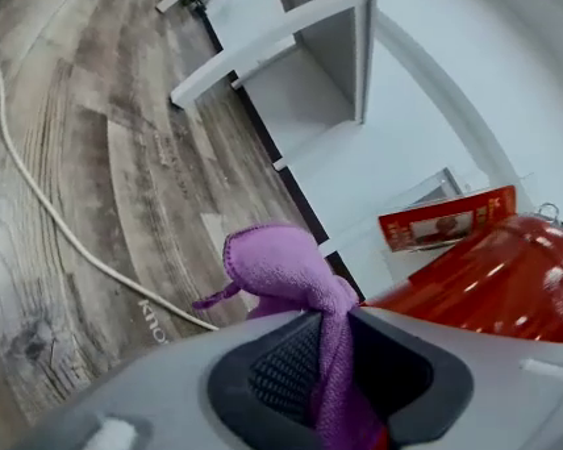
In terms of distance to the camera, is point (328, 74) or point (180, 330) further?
point (328, 74)

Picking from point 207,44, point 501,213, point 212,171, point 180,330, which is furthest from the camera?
point 207,44

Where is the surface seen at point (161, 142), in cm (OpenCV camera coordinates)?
(-29.7, -18.9, 44.5)

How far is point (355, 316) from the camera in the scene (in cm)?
9.2

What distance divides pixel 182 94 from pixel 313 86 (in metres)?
1.187

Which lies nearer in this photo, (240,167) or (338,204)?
(240,167)

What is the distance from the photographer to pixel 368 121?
1210 mm

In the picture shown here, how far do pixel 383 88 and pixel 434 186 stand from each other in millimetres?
1041

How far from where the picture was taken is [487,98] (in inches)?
30.09

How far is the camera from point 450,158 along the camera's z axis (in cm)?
100.7

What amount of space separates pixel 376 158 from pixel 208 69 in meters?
1.111

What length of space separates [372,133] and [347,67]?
1.763 ft

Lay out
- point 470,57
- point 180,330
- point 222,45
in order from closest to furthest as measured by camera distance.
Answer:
1. point 180,330
2. point 470,57
3. point 222,45

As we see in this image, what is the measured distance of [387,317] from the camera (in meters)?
0.086

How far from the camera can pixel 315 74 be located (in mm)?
1343

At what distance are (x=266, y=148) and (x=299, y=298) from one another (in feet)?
4.974

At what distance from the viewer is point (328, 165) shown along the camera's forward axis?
4.312ft

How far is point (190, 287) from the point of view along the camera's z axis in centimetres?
33.5

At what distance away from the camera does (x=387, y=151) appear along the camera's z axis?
116.8cm

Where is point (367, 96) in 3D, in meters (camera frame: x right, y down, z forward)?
(0.456, -0.733, 0.922)

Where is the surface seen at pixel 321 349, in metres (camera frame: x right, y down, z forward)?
(0.019, 0.068, 0.098)

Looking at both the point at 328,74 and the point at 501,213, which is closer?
the point at 501,213

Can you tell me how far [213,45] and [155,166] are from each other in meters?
2.275
